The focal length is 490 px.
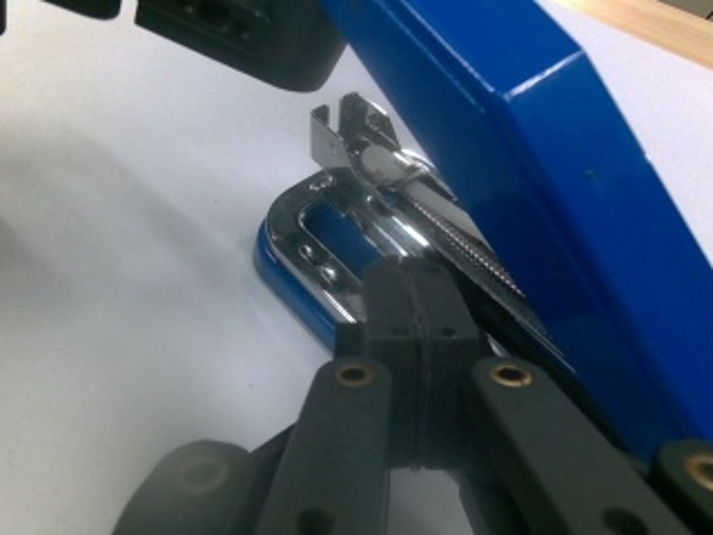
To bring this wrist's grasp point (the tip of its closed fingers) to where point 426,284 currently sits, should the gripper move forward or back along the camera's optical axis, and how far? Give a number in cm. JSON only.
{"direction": "back", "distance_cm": 2.9}

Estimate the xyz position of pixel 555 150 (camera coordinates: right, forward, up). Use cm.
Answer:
(2.7, 6.5, 1.6)

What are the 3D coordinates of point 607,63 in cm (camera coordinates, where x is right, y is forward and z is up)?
(10.6, 20.3, 8.7)

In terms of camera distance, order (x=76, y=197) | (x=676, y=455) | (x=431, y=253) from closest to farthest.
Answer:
(x=676, y=455), (x=431, y=253), (x=76, y=197)

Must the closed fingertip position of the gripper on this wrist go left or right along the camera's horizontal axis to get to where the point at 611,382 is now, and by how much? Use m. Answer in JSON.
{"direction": "right", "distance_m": 0.028}

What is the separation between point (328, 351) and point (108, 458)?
0.174 ft

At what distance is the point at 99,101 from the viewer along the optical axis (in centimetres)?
17.6

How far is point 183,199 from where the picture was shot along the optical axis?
0.487 ft

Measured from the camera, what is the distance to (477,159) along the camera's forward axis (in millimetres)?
72

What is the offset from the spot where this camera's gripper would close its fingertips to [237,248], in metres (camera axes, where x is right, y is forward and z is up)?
(-0.043, 0.025, 0.012)

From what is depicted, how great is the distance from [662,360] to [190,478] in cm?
6.5

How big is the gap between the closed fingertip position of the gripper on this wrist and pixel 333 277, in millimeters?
15

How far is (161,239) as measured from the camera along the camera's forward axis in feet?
0.46

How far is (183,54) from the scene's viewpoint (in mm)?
196

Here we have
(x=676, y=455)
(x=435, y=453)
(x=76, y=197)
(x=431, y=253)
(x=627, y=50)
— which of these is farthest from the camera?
(x=627, y=50)

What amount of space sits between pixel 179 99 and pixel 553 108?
0.496 feet

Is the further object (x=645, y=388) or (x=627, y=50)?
(x=627, y=50)

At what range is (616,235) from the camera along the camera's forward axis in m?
0.07

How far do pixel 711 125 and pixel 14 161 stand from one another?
0.808ft

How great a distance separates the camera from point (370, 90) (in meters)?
0.19

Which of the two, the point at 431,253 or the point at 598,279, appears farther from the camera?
the point at 431,253

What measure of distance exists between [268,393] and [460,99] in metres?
0.08

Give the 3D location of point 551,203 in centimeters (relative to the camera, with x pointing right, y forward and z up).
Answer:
(2.7, 6.6, 0.9)

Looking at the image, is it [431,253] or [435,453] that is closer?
[435,453]

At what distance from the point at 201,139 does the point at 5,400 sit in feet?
0.32

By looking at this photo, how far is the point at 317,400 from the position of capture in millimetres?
60

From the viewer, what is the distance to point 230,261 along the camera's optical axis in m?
0.14
